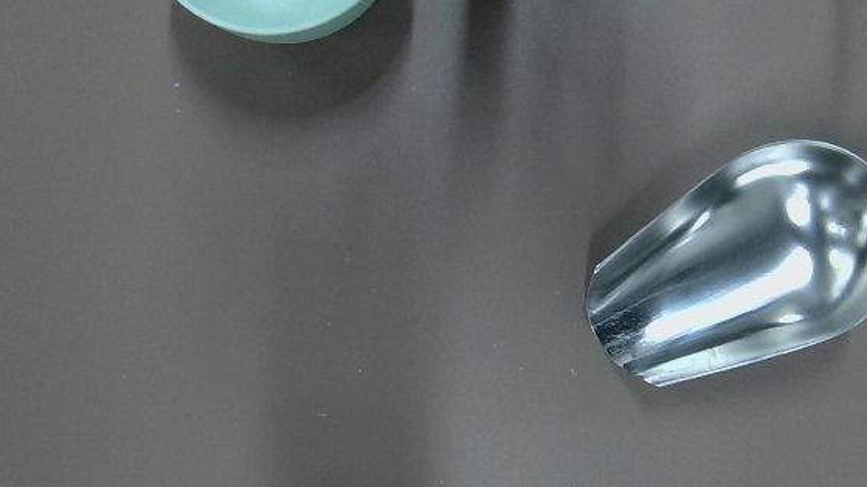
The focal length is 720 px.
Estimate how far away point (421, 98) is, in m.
0.39
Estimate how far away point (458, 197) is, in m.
0.39
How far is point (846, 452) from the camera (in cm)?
37.4
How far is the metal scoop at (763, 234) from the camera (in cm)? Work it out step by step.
Physical size: about 9.8 cm
Edges: (738, 158), (801, 346)
Size in the image = sqrt((801 - 738)^2 + (346 - 158)^2) = 198 px
Depth = focal length * physical size / size in the image = 720 * 9.8 / 198 = 35.6 cm
